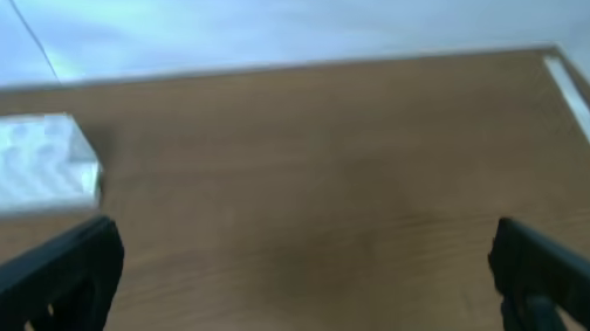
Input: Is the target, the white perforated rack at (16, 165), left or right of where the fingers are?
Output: left
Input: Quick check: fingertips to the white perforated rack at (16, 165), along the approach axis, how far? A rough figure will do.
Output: around 18cm
